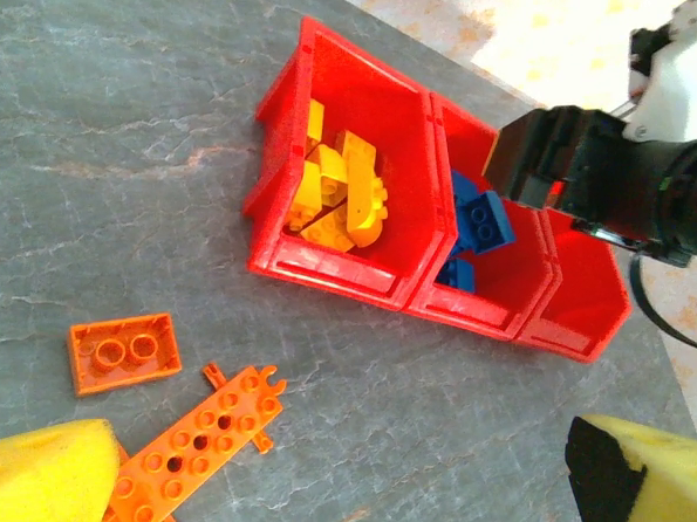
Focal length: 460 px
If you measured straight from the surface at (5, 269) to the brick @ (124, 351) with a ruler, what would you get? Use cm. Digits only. 7.5
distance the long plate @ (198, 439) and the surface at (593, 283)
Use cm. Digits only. 40.3
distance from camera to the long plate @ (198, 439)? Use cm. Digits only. 23.4
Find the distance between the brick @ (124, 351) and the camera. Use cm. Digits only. 22.4
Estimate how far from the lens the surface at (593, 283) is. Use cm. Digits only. 46.5
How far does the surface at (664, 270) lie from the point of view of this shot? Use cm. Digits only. 69.5
